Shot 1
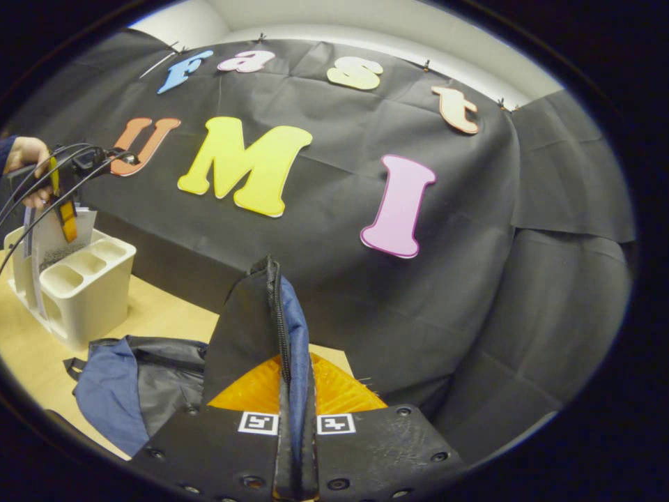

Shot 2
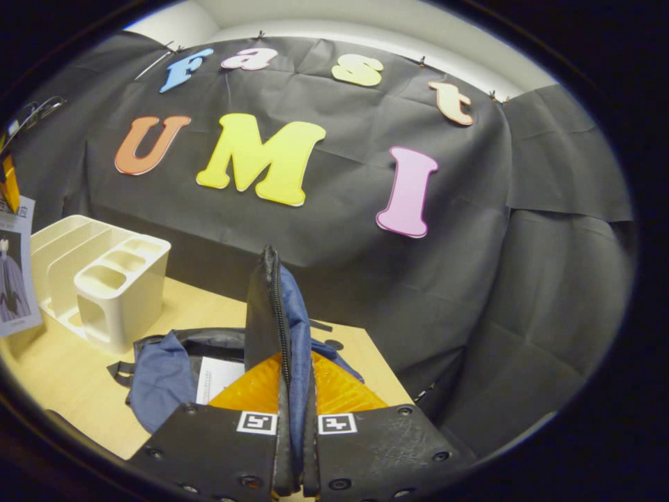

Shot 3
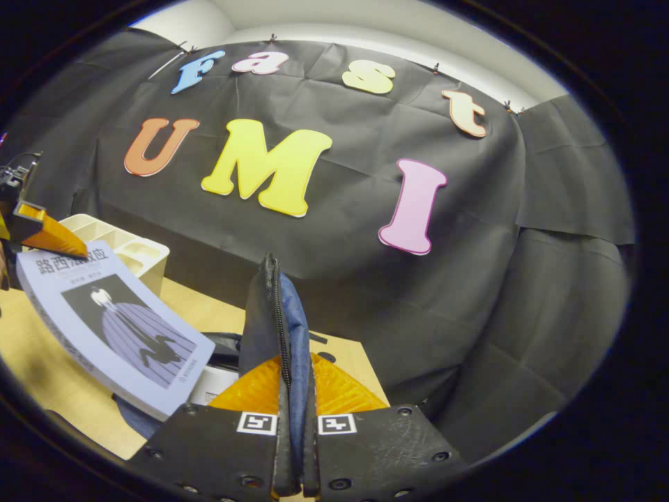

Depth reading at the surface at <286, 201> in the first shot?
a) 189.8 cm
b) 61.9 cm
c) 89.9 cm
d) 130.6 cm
b
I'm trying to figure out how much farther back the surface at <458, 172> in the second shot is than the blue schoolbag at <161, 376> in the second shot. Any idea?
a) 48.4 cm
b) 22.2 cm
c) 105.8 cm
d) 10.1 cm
a
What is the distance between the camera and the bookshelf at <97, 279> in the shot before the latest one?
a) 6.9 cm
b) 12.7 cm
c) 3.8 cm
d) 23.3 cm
d
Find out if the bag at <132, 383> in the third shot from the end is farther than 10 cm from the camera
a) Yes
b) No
a
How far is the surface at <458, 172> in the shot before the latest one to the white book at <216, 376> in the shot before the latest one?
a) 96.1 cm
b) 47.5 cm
a
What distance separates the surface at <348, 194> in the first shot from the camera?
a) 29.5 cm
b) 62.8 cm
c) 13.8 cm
b
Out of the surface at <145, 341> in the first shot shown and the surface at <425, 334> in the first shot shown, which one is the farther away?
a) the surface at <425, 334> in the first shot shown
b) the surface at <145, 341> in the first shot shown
a
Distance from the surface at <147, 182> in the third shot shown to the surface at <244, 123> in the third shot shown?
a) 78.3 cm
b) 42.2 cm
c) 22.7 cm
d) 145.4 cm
b
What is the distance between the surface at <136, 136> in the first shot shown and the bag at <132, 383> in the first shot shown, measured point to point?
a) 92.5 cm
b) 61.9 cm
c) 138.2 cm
a
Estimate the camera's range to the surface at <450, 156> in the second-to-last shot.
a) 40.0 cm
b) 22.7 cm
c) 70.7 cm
c
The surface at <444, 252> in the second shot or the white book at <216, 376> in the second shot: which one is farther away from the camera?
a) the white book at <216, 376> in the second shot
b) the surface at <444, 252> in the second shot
b
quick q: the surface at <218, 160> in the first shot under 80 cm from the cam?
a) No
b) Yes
b
